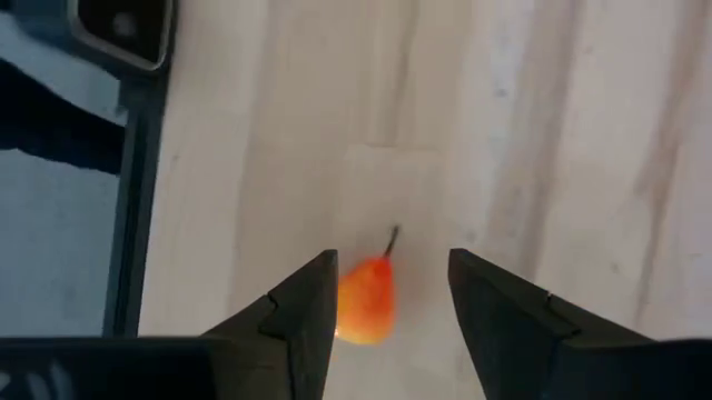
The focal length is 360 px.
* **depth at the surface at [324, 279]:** 3.2 in
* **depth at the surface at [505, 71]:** 6.0 in
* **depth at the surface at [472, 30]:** 6.0 in
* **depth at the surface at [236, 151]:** 6.6 in
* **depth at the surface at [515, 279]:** 3.2 in
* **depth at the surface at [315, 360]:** 2.9 in
